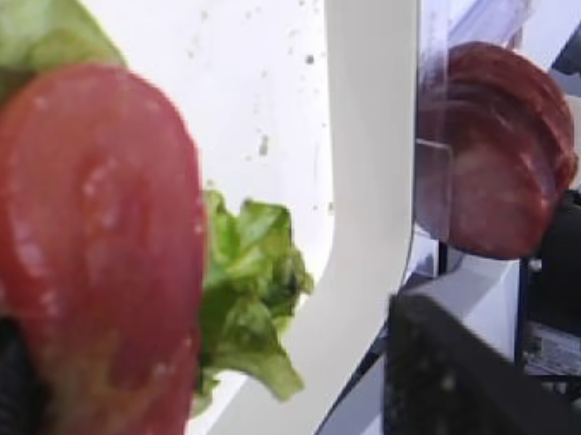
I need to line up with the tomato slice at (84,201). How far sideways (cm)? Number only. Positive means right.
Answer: -1.8
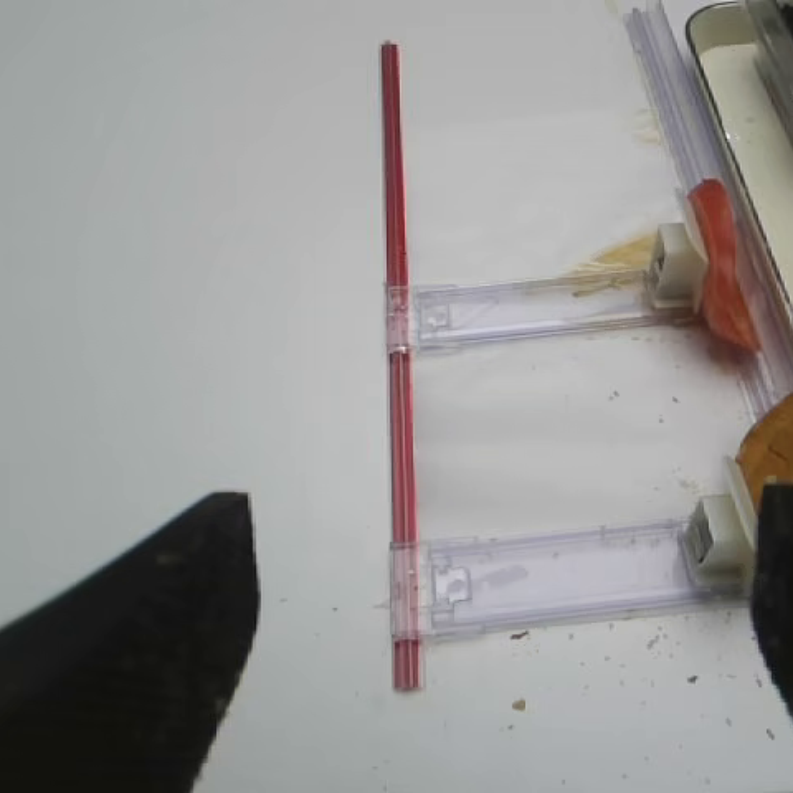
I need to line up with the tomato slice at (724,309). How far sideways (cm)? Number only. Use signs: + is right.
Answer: 10.0
